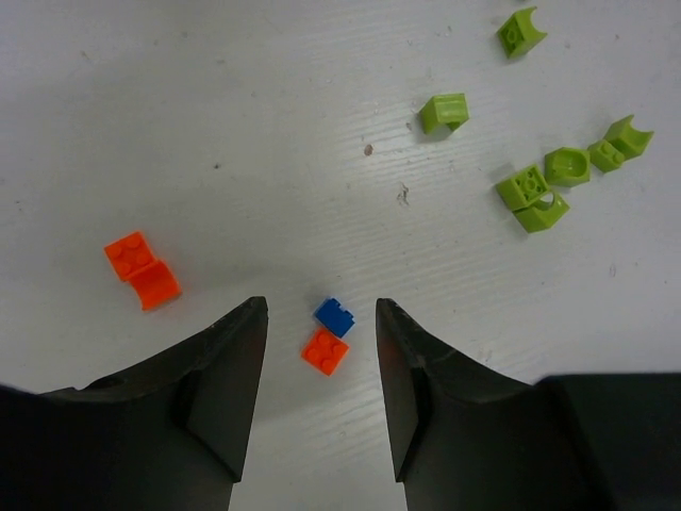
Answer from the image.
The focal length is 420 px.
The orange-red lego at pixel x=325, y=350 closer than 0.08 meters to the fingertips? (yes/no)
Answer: yes
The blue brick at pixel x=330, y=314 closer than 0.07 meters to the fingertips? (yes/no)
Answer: yes
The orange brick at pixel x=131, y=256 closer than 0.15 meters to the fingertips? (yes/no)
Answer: yes
